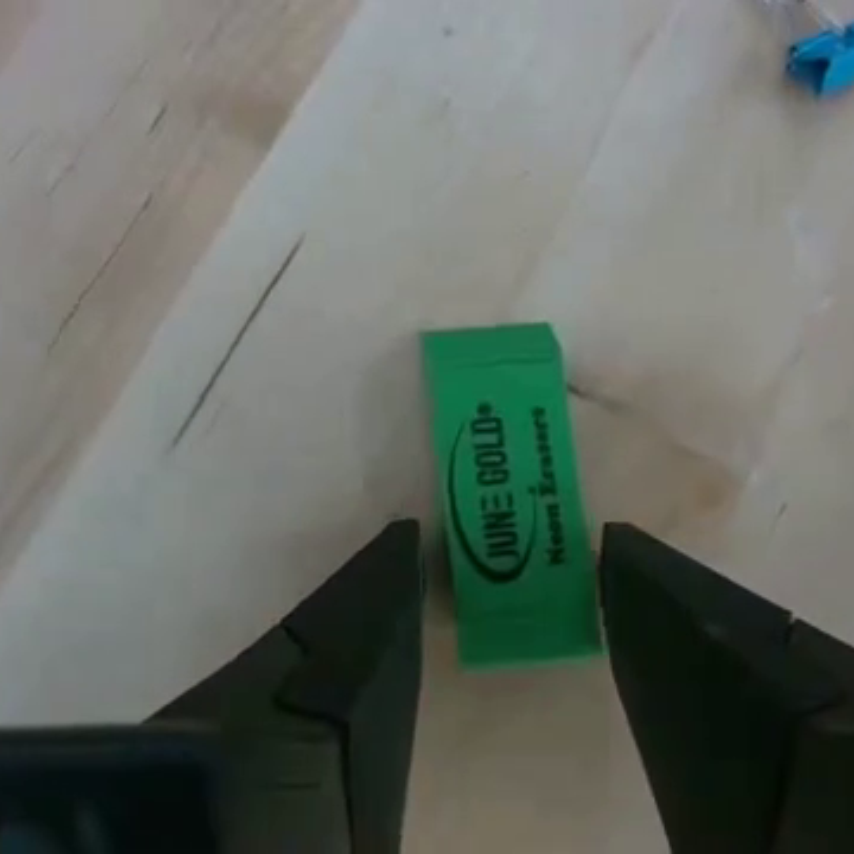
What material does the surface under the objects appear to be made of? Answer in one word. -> Wood
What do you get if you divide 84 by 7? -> Dividing 84 by 7 gives 12.
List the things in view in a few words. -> Green eraser, blue object, gripper fingers, wooden surface
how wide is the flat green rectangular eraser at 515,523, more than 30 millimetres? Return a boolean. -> false
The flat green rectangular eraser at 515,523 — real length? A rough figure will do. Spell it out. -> forty-six millimetres
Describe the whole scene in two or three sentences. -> A green eraser with black printing lies on a pale wooden surface with dark cracks and grain lines. Two dark gripper fingers reach in from the bottom, one on either side of its lower end. A small bright blue object is partly visible in the top right corner.
